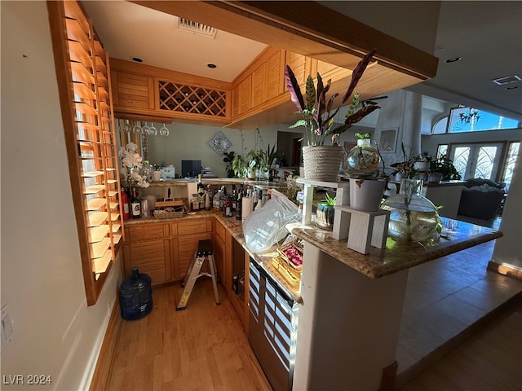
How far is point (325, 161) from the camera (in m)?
0.94
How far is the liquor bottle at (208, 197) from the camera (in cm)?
268.2
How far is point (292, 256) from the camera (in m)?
1.27
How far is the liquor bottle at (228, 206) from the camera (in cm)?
238.5
